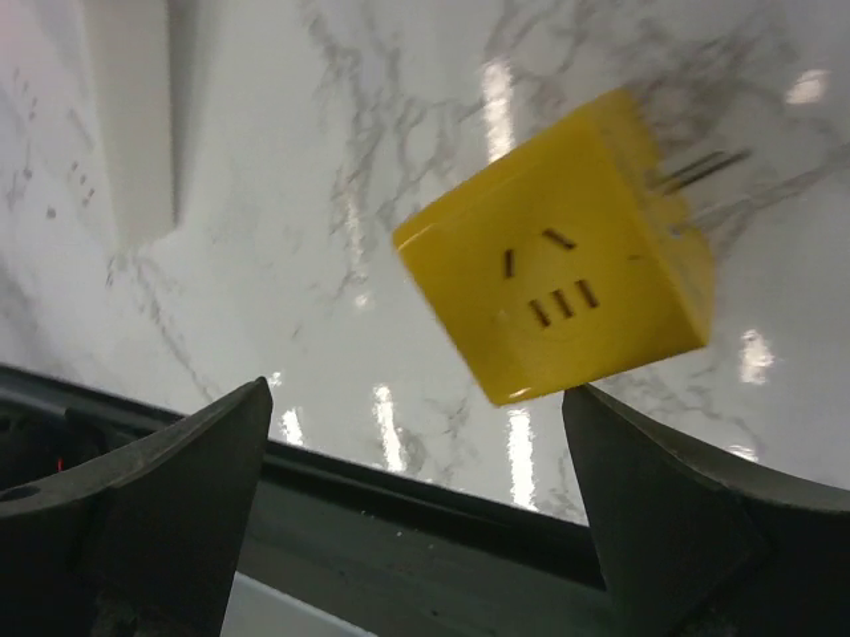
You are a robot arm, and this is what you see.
Question: Moving straight at a fixed speed, which of the white power strip seen at (84, 63) or the yellow cube-shaped plastic plug seen at (565, 272) would take the camera more seconds to touch?
Answer: the white power strip

Question: Suppose the white power strip seen at (84, 63) gets flicked horizontally so it crosses the whole picture before leaving. Does it go right or left?
Answer: right

Question: If I tell someone to run a cable straight from the camera to one object, which needs more cable, the white power strip seen at (84, 63) or the yellow cube-shaped plastic plug seen at (565, 272)?
Answer: the white power strip

Question: If the yellow cube-shaped plastic plug seen at (565, 272) is the target, which direction of camera turn would correct the aim, left or right?
Answer: right

Question: If you stood behind the lens, would the yellow cube-shaped plastic plug seen at (565, 272) be on your right compared to the white power strip seen at (84, 63)?
Answer: yes

Question: Reading the photo as a north-up map, which of the white power strip seen at (84, 63) or the yellow cube-shaped plastic plug seen at (565, 272) would you reach first when walking in from its southern edge?
Answer: the yellow cube-shaped plastic plug

